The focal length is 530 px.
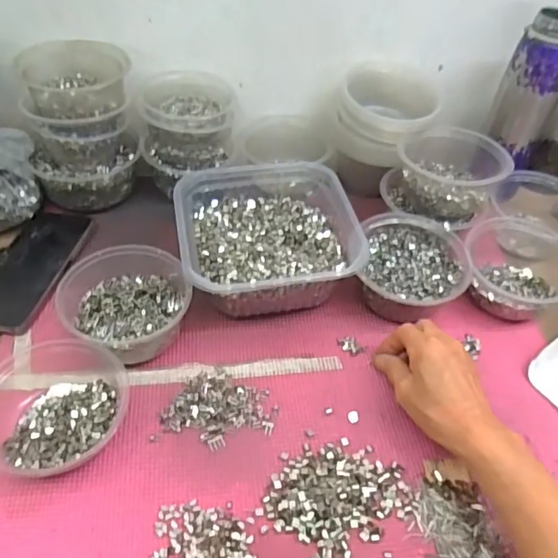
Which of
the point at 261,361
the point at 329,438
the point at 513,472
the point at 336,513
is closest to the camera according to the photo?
the point at 513,472

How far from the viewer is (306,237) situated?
1.839ft

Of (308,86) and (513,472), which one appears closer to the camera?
(513,472)

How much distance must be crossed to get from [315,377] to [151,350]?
149 mm

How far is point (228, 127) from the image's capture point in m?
0.614

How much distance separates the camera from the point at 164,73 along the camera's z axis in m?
0.616

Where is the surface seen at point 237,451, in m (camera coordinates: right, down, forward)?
(-0.034, 0.141, 0.430)

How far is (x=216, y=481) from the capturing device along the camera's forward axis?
1.357ft

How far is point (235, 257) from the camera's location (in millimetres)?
503

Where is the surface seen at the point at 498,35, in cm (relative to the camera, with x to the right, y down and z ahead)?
(25.8, -28.6, 61.9)

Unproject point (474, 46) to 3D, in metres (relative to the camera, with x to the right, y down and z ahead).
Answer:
(0.233, -0.278, 0.630)

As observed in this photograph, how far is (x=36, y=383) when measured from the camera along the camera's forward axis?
18.36 inches

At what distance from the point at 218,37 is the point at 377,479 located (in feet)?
1.682

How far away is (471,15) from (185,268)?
450 millimetres

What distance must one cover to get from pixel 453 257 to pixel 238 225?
8.75 inches

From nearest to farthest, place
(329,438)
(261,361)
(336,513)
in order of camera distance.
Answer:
(336,513)
(329,438)
(261,361)

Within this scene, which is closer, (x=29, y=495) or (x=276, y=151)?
(x=29, y=495)

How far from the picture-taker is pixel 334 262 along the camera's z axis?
509mm

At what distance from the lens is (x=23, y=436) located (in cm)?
41.6

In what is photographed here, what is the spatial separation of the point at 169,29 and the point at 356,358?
423 mm

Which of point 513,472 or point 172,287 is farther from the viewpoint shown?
point 172,287

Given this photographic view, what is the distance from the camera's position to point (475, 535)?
392 mm

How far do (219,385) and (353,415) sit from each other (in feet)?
0.393
